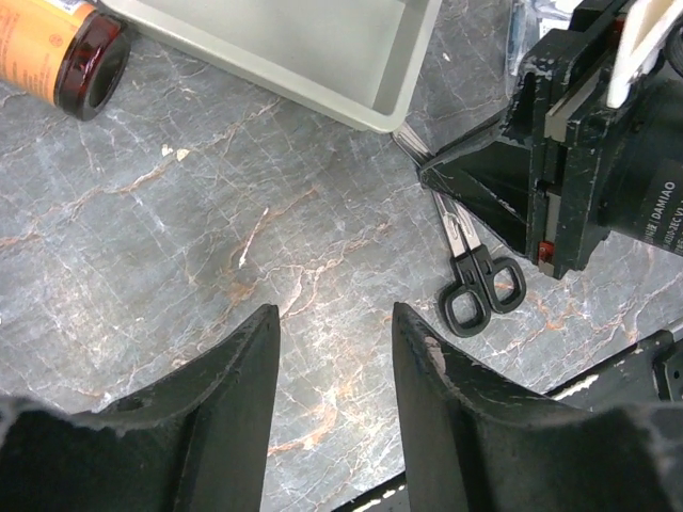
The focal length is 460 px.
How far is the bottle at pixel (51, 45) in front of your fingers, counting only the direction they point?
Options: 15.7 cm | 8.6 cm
8.6 cm
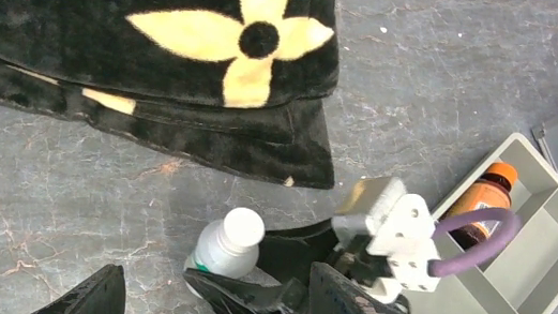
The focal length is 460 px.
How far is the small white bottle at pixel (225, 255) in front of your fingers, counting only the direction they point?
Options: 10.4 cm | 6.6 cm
10.4 cm
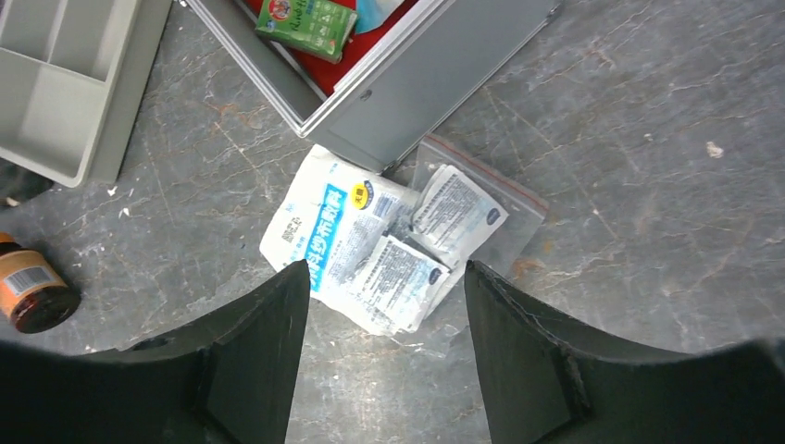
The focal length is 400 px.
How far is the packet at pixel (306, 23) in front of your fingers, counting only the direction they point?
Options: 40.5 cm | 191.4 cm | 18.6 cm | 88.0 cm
18.6 cm
